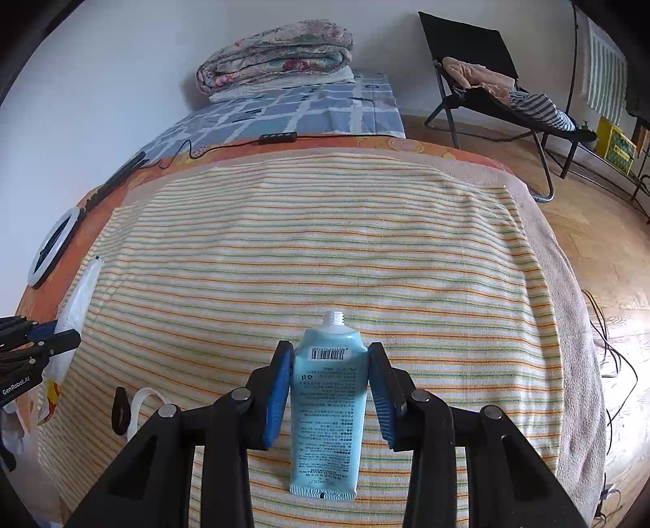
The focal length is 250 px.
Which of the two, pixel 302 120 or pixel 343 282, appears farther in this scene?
pixel 302 120

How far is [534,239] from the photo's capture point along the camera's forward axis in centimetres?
20.5

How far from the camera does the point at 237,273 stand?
7.73 inches

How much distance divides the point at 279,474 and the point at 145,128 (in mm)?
1228

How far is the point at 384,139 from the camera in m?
0.37

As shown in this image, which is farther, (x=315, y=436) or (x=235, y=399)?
(x=315, y=436)

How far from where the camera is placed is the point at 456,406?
0.417ft

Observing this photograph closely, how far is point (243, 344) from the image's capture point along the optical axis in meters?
0.16

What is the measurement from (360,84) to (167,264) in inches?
40.66

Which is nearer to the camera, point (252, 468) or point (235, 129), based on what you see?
point (252, 468)

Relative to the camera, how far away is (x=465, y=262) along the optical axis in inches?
7.20

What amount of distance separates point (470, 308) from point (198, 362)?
0.20 m

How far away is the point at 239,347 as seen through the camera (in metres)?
0.16

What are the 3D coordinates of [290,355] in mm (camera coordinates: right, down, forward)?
(-16, 33, 107)

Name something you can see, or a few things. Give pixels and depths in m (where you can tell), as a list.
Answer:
- folding chair [471,44]
- capless blue tube [329,406]: 0.102 m

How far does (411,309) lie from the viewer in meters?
0.17

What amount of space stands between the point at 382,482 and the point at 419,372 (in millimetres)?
73

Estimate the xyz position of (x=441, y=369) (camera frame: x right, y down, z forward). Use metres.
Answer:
(0.073, 0.056, 0.142)
